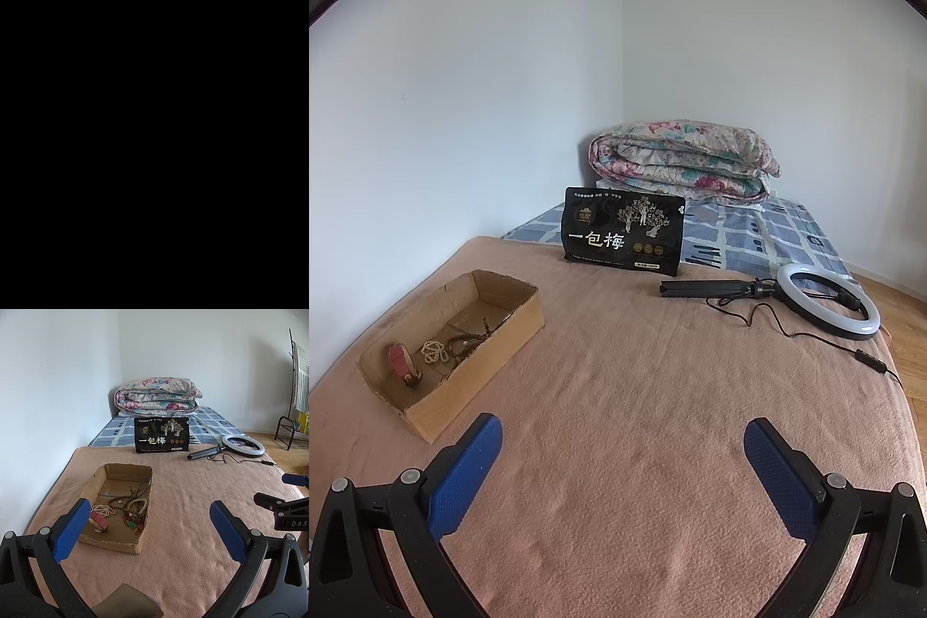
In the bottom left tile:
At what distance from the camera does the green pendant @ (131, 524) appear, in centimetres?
The depth is 33.2 cm.
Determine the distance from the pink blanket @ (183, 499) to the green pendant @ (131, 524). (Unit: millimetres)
About 169 mm.
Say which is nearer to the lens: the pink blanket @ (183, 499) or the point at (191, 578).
The point at (191, 578) is in front.
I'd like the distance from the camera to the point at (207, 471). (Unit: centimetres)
52.3 cm or so.
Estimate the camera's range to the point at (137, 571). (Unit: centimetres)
That's 23.9 cm.
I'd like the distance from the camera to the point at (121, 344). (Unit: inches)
I'd say 47.8 in.
